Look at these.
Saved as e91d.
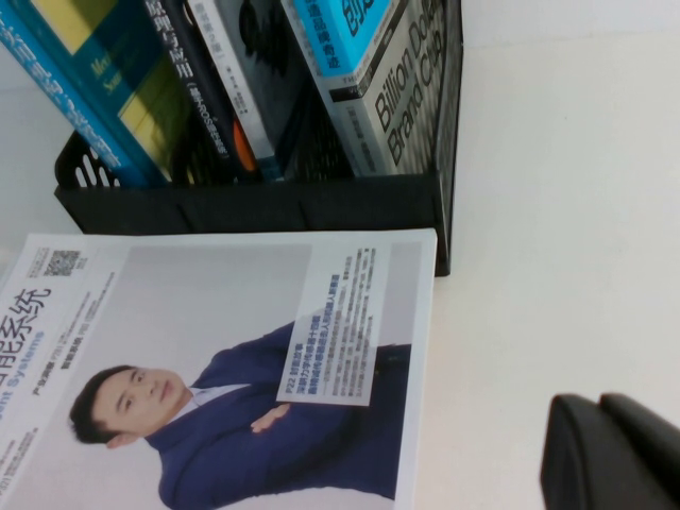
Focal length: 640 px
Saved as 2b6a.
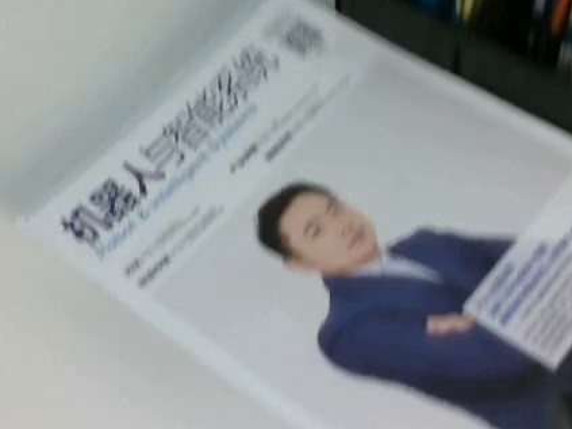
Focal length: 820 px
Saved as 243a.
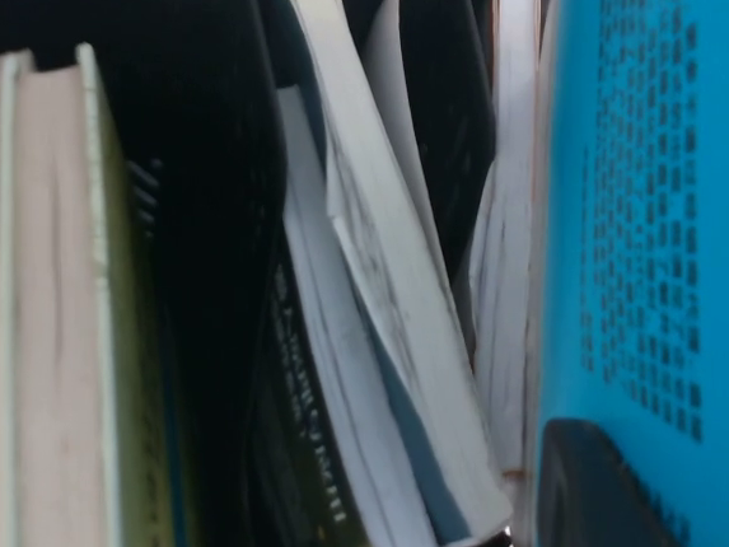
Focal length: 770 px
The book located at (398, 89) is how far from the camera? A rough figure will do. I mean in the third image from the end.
426mm.
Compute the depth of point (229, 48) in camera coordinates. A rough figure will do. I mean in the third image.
270mm.
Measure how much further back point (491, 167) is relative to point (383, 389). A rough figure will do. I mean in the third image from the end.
150mm.
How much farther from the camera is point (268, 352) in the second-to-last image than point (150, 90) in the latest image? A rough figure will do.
115mm.
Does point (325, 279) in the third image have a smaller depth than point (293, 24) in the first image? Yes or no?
Yes.
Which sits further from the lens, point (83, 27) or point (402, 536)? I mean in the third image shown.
Point (83, 27).
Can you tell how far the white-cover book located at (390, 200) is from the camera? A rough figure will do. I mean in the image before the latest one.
436mm.
